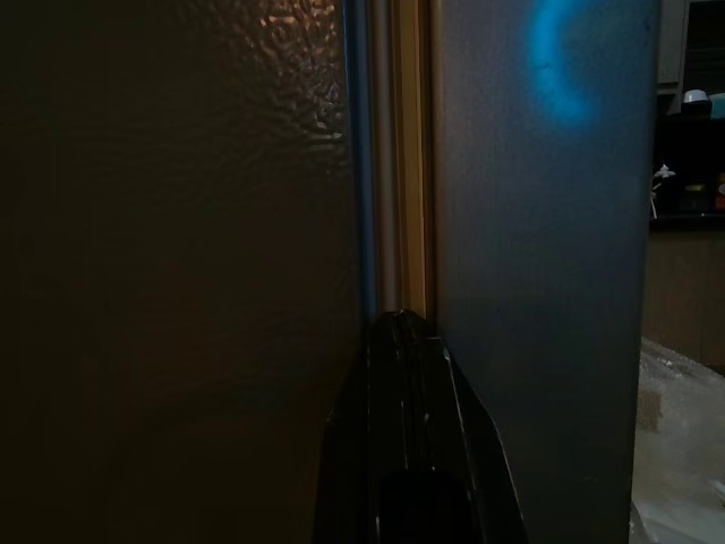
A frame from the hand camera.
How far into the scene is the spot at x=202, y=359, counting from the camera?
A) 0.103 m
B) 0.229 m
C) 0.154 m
A) 0.103 m
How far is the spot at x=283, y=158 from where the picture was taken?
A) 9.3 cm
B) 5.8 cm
A) 9.3 cm
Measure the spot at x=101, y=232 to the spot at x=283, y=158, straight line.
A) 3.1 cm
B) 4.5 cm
B) 4.5 cm
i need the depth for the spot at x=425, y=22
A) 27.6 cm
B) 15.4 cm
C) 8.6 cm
C) 8.6 cm
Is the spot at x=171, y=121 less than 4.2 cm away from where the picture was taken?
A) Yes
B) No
B) No
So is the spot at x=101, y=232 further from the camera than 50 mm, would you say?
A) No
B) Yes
B) Yes
